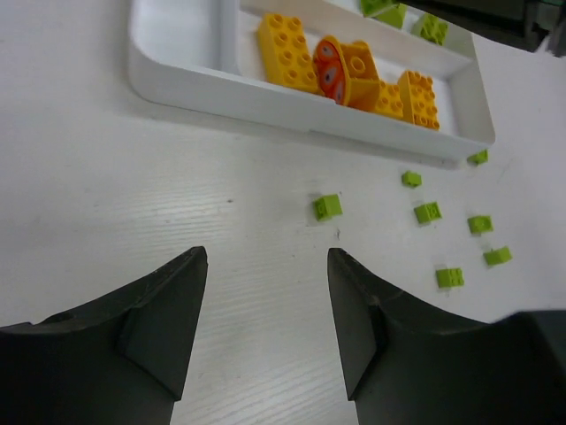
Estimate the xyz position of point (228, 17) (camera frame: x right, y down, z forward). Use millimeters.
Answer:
(-40, -143, 246)

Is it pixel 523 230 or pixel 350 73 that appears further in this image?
pixel 523 230

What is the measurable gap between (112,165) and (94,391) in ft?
0.569

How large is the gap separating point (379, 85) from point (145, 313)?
0.791 feet

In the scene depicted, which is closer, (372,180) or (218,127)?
(218,127)

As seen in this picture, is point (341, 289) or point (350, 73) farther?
point (350, 73)

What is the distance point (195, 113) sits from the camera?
24.0cm

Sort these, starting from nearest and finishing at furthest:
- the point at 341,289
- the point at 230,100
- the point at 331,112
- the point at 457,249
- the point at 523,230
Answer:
the point at 341,289 → the point at 230,100 → the point at 331,112 → the point at 457,249 → the point at 523,230

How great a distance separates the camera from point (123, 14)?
23.6 cm

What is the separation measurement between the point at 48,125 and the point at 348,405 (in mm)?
258

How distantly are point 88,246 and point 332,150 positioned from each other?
0.190 meters

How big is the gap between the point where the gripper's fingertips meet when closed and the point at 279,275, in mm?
90

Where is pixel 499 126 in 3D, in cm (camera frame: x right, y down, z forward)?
(25.6, -10.9, 40.9)

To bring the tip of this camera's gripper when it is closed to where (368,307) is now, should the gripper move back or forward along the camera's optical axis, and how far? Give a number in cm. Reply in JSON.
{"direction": "back", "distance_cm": 6.4}

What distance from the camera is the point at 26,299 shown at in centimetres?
17.3

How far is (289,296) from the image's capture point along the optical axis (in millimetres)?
236

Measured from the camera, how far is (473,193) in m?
0.353

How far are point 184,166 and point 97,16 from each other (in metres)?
0.116

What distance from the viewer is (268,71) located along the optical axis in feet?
0.876

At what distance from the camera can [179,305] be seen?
11.0 centimetres

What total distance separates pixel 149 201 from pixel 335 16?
22.0 cm

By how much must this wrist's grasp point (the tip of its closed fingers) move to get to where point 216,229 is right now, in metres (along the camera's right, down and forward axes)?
(-0.039, -0.008, 0.076)

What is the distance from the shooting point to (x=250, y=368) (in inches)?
8.34

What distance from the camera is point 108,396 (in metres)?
0.066

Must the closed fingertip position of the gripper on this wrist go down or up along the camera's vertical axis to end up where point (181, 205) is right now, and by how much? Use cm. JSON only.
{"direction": "up", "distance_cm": 2.4}

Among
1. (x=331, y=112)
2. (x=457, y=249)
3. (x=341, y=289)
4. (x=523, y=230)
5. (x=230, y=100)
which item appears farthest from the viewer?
(x=523, y=230)

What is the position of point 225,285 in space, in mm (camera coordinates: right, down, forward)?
(-37, 43, 219)
